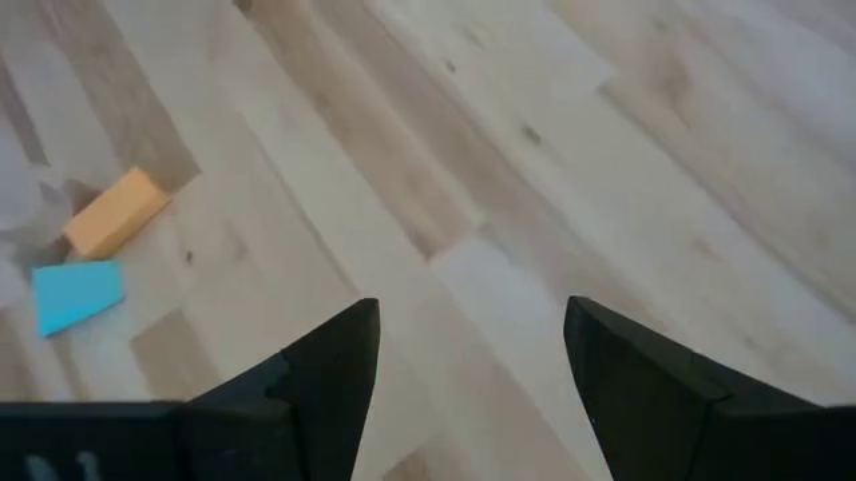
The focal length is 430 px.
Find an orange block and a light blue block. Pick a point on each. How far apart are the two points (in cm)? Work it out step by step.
Orange block: pixel (119, 213), depth ≈ 27.6 cm
Light blue block: pixel (78, 294), depth ≈ 26.1 cm
Gap in the image plane ≈ 5.3 cm
Depth gap = 27.6 - 26.1 = 1.5 cm
Distance = sqrt(gap in the image plane^2 + depth gap^2) = sqrt(5.3^2 + 1.5^2) = 5.5 cm
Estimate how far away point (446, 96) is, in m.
0.292
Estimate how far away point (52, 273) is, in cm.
25.9
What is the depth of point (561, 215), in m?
0.257
